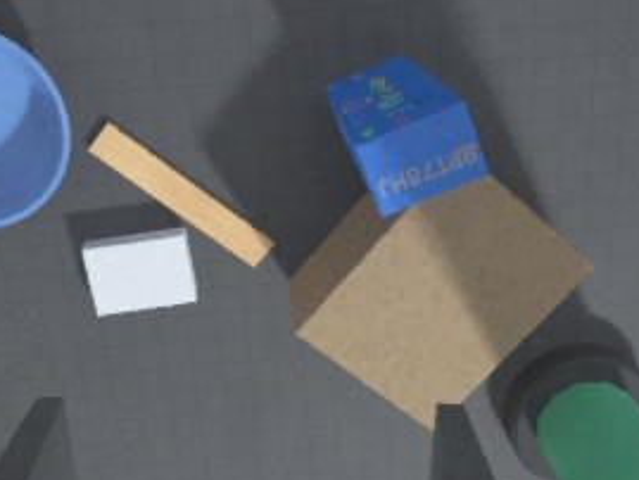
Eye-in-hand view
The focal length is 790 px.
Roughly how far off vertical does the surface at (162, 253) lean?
approximately 89 degrees
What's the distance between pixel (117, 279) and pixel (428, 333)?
approximately 16.9 centimeters
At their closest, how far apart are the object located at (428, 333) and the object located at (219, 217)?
approximately 2.2 centimeters
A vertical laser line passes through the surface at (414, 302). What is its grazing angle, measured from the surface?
approximately 90 degrees
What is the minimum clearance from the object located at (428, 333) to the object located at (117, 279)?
approximately 5.2 centimeters
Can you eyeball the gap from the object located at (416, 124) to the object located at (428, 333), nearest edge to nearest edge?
approximately 0.9 centimeters
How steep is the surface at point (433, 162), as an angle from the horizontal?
approximately 0 degrees
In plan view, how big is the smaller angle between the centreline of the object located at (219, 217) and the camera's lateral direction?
approximately 39 degrees
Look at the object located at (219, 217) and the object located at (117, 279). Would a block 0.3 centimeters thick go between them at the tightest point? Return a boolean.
true
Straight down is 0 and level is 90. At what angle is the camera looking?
approximately 21 degrees
